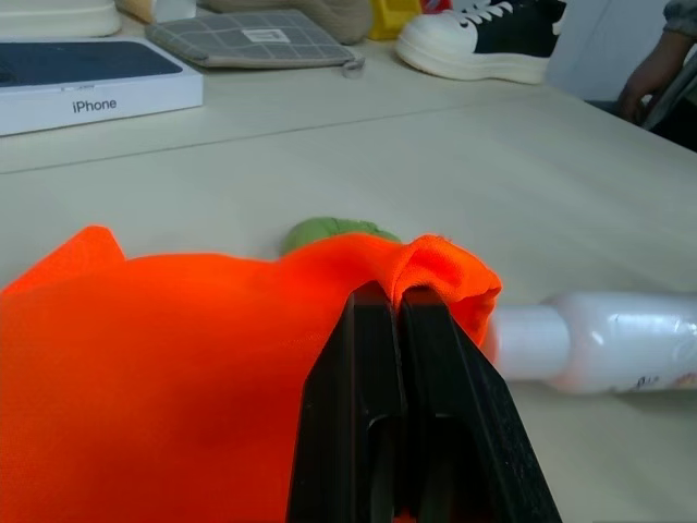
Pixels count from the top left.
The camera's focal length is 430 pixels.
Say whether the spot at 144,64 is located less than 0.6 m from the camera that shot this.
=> yes
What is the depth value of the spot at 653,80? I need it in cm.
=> approx. 82.7 cm
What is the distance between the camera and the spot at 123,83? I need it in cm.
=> approx. 30.6 cm
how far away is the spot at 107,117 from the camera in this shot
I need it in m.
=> approx. 0.305 m
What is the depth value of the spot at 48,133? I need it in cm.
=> approx. 27.7 cm
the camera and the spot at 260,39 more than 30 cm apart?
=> yes
